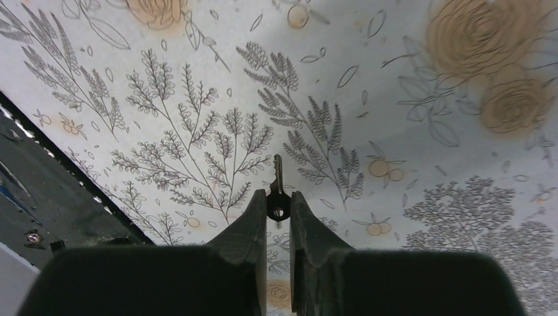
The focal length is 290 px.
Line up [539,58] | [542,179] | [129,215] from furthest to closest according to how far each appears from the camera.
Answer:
[129,215] → [542,179] → [539,58]

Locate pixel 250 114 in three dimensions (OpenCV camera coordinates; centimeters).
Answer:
(-1.6, -2.4, 15.0)

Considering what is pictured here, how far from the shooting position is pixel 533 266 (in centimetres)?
18.5

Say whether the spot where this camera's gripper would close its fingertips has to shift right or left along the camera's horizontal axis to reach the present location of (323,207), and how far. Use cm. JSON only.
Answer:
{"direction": "right", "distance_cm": 2.7}

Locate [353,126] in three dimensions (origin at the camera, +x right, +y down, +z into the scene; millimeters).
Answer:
(37, -18, 147)

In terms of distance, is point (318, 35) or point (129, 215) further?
point (129, 215)

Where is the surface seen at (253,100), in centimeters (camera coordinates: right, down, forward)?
(-1.5, -3.1, 14.6)

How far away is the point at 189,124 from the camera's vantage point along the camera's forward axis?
15.8cm

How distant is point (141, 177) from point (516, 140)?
8.37 inches

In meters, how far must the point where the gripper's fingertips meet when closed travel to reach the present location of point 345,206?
0.05

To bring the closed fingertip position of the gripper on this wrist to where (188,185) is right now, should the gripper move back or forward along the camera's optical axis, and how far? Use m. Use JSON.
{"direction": "forward", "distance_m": 0.033}

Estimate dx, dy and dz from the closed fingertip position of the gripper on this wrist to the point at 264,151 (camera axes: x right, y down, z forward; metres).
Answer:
(-0.009, -0.024, 0.012)

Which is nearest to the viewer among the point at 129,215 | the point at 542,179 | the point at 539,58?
the point at 539,58

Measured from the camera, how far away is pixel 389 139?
14.8 centimetres

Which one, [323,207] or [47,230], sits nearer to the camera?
[323,207]

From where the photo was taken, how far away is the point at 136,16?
0.427 feet

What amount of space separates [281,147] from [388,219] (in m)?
0.08

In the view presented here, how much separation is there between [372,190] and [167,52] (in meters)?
0.13

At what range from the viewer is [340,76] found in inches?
5.27

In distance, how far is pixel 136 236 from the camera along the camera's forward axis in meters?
0.21

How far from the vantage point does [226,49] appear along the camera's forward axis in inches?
5.25

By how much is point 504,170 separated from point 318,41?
0.12 m

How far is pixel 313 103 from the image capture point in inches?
5.62

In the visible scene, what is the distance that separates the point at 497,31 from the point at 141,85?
0.17 m

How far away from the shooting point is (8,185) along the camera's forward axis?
19.9 cm

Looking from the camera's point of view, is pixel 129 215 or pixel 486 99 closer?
pixel 486 99

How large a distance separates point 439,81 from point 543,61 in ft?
0.13
